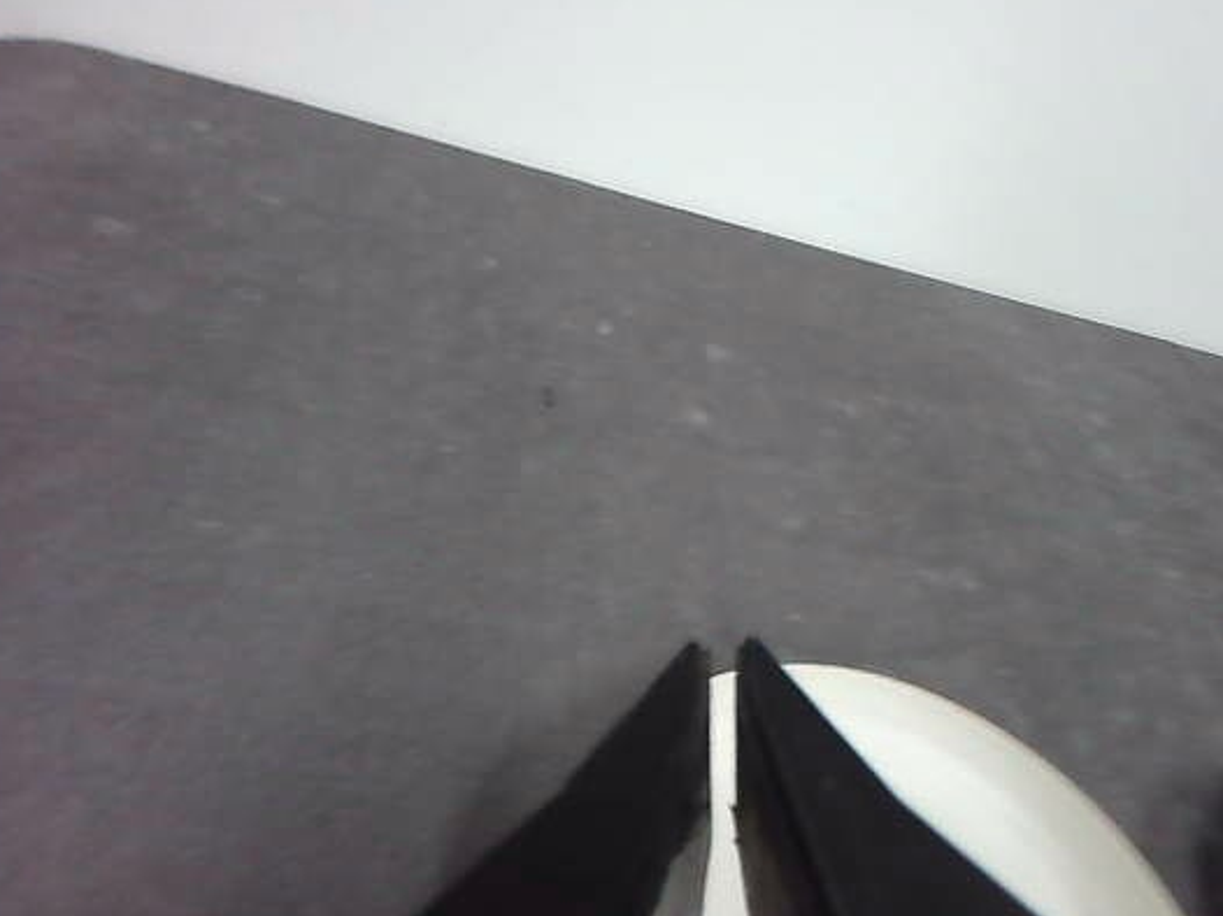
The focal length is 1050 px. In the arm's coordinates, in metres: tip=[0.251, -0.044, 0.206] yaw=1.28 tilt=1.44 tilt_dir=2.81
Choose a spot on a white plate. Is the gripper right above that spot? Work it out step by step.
White plate: pixel (963, 773)
Where the gripper would land: below the picture
Error right in the picture: about 0.139 m
Error up in the picture: about 0.173 m
Picture right, in the arm's axes = (cos(yaw), sin(yaw)) = (cos(1.28), sin(1.28)) = (0.287, 0.958)
Picture up, in the arm's axes = (-sin(yaw), cos(yaw)) = (-0.958, 0.287)
Move = error right * picture right + error up * picture up = 0.139 * (0.287, 0.958) + 0.173 * (-0.958, 0.287) = (-0.126, 0.183) m
Target = tip + move = (0.251, -0.044) + (-0.126, 0.183) = (0.125, 0.139) m
Length of the move = sqrt((-0.126)^2 + 0.183^2) = 0.222 m
Lined up (within 0.02 m)? 0.222 >= 0.02, so no
